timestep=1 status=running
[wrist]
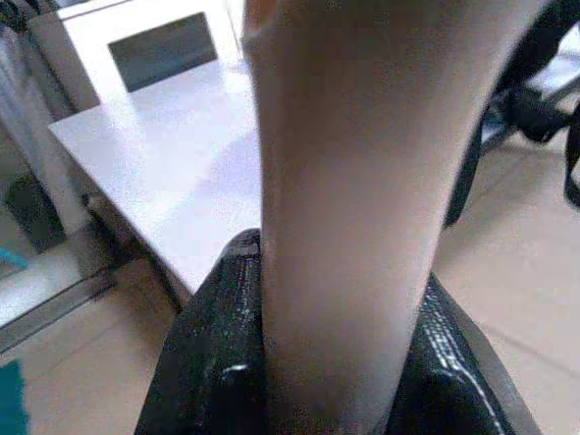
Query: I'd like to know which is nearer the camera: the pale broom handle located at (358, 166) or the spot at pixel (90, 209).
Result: pale broom handle located at (358, 166)
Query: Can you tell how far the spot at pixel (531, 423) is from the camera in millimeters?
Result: 55
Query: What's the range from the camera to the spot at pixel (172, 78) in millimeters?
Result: 820
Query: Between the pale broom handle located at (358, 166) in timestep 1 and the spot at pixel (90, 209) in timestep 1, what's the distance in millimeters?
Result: 1151
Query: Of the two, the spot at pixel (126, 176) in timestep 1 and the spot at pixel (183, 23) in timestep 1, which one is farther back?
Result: spot at pixel (183, 23) in timestep 1
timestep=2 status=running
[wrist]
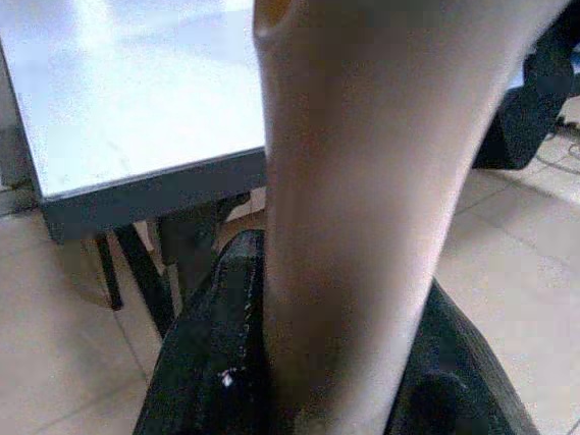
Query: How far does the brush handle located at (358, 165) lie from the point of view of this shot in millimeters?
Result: 57
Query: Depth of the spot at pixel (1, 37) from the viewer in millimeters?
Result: 282
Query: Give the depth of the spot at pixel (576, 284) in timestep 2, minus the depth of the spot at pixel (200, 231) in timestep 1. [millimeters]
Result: 682
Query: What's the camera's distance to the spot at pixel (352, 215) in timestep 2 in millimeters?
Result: 59
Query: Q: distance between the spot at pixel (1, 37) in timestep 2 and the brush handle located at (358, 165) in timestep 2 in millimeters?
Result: 331
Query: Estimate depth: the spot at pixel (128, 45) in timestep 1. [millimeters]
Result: 797
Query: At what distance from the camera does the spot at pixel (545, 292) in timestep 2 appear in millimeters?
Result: 1008
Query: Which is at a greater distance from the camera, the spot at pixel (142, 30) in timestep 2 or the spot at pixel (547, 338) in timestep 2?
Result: spot at pixel (547, 338) in timestep 2
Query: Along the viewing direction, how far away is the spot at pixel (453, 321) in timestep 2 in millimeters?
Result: 66
